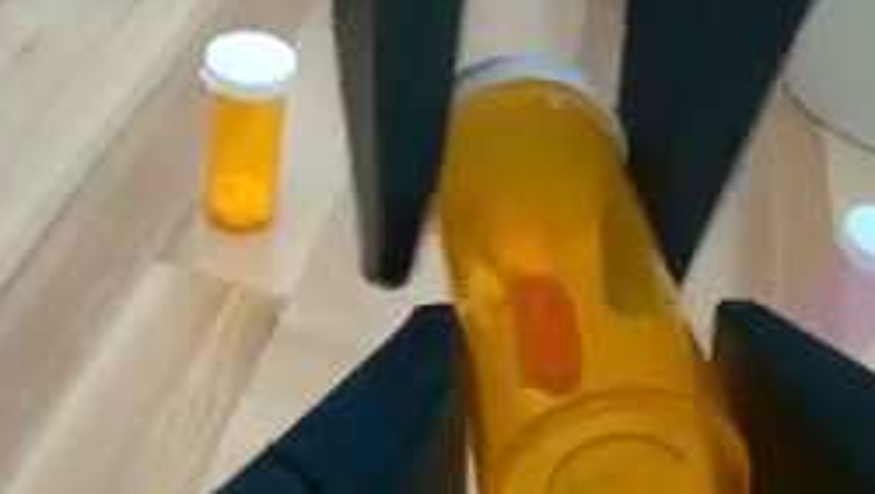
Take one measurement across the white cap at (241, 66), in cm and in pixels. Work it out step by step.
True span ≈ 2.6 cm
Endpoints: (204, 66), (295, 66)
Span in pixels = 295 − 204 = 91 px
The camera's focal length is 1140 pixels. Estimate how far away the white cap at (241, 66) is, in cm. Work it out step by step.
Distance from the camera = focal length × true span / span in pixels = 1140 × 2.6 / 91 = 32.6 cm
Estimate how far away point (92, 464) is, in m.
0.289
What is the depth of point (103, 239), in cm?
35.1
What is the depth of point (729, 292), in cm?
38.9
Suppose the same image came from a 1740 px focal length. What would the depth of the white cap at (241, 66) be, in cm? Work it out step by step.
Distance from the camera = focal length × true span / span in pixels = 1740 × 2.6 / 91 = 49.7 cm
